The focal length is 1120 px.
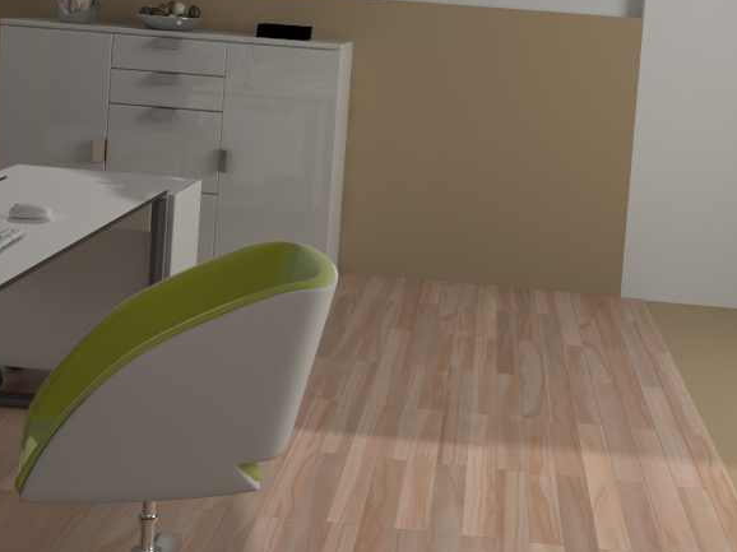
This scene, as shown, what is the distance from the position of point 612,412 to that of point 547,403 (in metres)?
0.22

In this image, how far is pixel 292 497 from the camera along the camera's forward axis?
3.13m

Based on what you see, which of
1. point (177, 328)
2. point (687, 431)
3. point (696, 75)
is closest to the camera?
point (177, 328)

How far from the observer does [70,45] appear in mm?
4924

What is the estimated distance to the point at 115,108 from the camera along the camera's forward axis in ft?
16.3

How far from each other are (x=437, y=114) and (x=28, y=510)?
9.20 ft

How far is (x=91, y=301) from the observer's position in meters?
3.58

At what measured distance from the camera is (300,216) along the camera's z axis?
4992 mm

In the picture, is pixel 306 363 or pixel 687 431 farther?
pixel 687 431

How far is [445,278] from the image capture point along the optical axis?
5.37 metres

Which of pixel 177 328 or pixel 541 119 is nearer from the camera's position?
pixel 177 328

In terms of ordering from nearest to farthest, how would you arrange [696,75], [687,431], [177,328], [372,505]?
[177,328] → [372,505] → [687,431] → [696,75]

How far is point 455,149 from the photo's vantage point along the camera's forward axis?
5.22 meters

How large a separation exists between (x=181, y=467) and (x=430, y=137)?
3319 mm

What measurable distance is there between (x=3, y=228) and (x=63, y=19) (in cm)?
251

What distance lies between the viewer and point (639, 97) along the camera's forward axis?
5.06m

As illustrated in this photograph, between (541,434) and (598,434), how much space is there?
0.19m

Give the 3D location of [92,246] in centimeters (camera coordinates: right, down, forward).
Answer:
(-84, -10, 354)

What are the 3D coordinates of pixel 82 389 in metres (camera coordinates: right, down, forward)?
(-0.57, 0.22, 2.36)

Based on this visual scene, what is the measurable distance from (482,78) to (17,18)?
2139 mm

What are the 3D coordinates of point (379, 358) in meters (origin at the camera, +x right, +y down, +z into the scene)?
(0.04, 0.29, 4.25)

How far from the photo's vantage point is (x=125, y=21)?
5248 millimetres

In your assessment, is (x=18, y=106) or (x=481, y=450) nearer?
(x=481, y=450)
